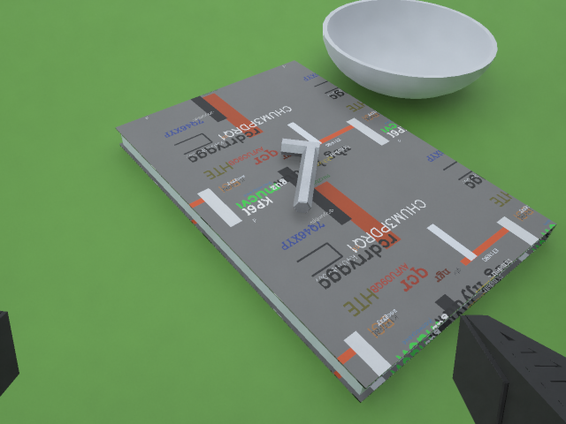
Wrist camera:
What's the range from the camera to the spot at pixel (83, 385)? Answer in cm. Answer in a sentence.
Along the camera's viewing axis, the spot at pixel (83, 385) is 18.1 centimeters out.
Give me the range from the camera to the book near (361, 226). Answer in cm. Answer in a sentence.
The book near (361, 226) appears at a camera distance of 22.7 centimeters.
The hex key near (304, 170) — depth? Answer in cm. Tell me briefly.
The hex key near (304, 170) sits 24.1 centimeters from the camera.
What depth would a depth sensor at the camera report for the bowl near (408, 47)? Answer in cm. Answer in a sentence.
Looking through the camera, the bowl near (408, 47) is about 36.7 centimeters away.
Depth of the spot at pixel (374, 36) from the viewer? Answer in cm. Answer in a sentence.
The estimated depth of the spot at pixel (374, 36) from the camera is 36.8 centimeters.
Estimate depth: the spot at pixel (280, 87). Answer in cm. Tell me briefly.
The depth of the spot at pixel (280, 87) is 30.8 centimeters.
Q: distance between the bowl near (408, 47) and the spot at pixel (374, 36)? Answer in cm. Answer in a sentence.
The actual distance between the bowl near (408, 47) and the spot at pixel (374, 36) is close to 2.6 centimeters.
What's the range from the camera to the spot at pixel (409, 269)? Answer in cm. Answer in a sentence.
The spot at pixel (409, 269) has a depth from the camera of 21.0 centimeters.
